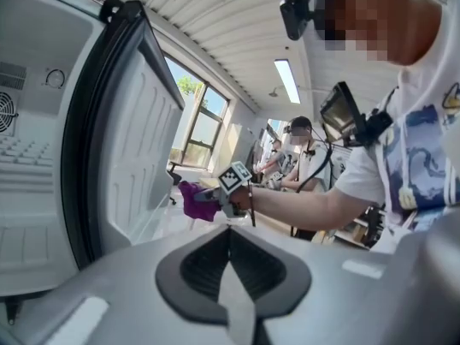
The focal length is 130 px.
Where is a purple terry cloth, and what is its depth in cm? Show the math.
Position in the image: (204, 211)
Edge pixels: (181, 192), (214, 213)
Span in the image = √((214 - 181)² + (213 - 192)²) = 39 px
Real span ≈ 13.2 cm
Depth = focal length · real span / span in the image = 130 · 13.2 / 39 = 44.0 cm
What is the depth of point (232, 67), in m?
2.254
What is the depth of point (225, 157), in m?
3.188
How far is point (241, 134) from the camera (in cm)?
307.8
